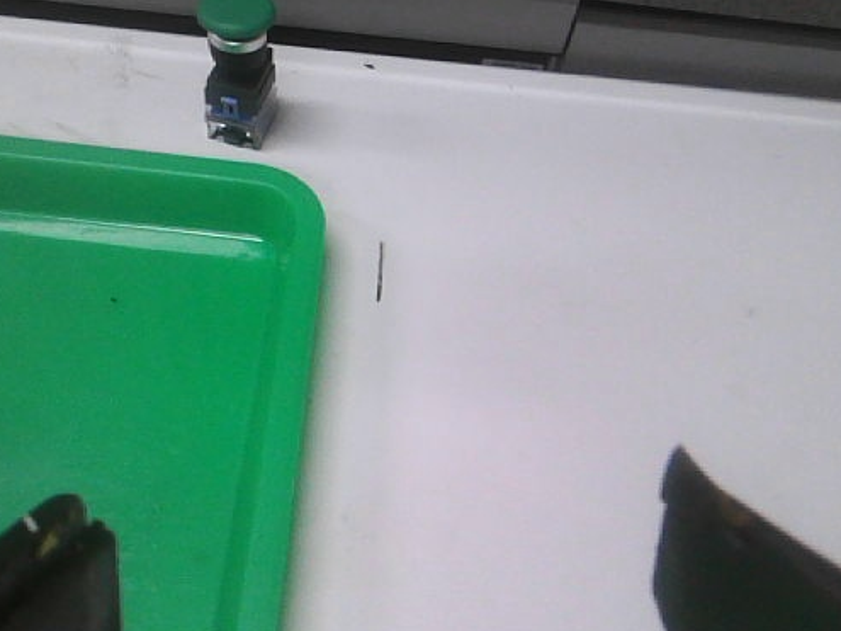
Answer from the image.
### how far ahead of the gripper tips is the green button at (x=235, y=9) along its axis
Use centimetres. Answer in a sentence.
The along-axis distance from the fingertips to the green button at (x=235, y=9) works out to 33.5 cm.

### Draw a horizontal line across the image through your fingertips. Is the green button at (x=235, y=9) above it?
Yes.

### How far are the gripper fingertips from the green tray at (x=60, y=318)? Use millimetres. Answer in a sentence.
Measured at the fingertips, my distance to the green tray at (x=60, y=318) is 300 mm.

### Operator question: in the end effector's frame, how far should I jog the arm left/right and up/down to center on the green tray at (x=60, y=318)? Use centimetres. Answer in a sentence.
The in-plane displacement from the gripper axis to the green tray at (x=60, y=318) amounts to 14.2 cm to the left and 6.2 cm down.

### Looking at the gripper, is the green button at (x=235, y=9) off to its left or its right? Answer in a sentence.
Relative to the gripper, the green button at (x=235, y=9) is on the left.

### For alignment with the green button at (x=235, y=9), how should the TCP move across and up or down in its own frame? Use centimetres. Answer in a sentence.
Aligning the claw with the green button at (x=235, y=9) in the tool frame takes 6.7 cm to the left and 6.9 cm up.

